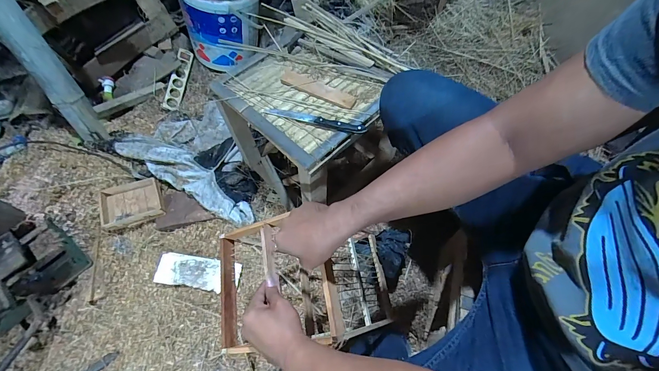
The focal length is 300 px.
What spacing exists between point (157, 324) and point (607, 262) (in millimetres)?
955

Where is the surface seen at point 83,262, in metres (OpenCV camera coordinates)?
(-0.662, 0.206, 0.802)

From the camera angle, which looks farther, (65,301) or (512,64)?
(512,64)

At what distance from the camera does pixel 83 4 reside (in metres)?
0.954

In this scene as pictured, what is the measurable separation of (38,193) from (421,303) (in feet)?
3.629

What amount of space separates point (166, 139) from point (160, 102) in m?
0.218

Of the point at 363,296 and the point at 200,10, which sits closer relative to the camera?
the point at 363,296

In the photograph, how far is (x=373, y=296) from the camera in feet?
2.706

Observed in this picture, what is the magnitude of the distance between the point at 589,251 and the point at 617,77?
17.4 cm

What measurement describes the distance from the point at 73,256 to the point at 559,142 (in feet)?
3.454

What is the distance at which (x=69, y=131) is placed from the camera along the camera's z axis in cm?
102.5

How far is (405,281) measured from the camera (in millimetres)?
851

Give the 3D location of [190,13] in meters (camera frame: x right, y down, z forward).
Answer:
(-0.485, -0.599, 1.042)

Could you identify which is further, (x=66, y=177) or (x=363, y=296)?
(x=66, y=177)

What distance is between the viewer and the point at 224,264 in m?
0.586

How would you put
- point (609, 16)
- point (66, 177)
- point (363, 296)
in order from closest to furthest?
point (363, 296), point (66, 177), point (609, 16)

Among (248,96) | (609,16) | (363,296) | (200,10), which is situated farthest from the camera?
(609,16)

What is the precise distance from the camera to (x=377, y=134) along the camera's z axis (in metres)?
1.003

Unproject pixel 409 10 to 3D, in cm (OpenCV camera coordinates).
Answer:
(36.4, -79.8, 136.3)

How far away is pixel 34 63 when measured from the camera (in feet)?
2.640

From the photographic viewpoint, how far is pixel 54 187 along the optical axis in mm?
850

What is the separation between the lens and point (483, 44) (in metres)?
1.253

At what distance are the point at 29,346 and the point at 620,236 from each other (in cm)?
119.0
